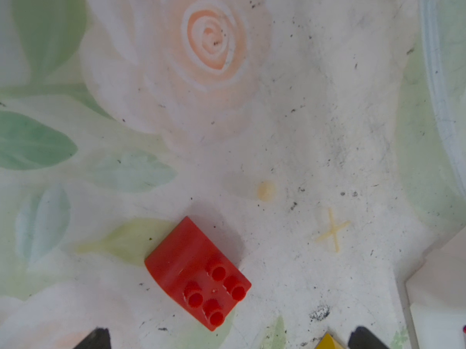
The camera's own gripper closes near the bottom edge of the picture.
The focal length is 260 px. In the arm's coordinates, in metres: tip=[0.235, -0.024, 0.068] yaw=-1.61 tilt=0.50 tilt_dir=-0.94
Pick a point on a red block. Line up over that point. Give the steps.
Red block: at (192, 271)
Going straight down, the gripper lands at: (199, 295)
Error right in the image ≈ -0.001 m
Error up in the image ≈ 0.010 m
Image right, in the arm's axes = (cos(yaw), sin(yaw)) = (cos(-1.61), sin(-1.61)) = (-0.039, -0.999)
Image up, in the arm's axes = (-sin(yaw), cos(yaw)) = (0.999, -0.039)
Move = error right × image right + error up × image up = -0.001 × (-0.039, -0.999) + 0.010 × (0.999, -0.039) = (0.010, 0.001) m
Target = tip + move = (0.235, -0.024) + (0.010, 0.001) = (0.245, -0.023) m
Distance to move = √(0.010² + 0.001²) = 0.010 m
Lined up before moving (within 0.02 m)? 0.010 < 0.02, so yes
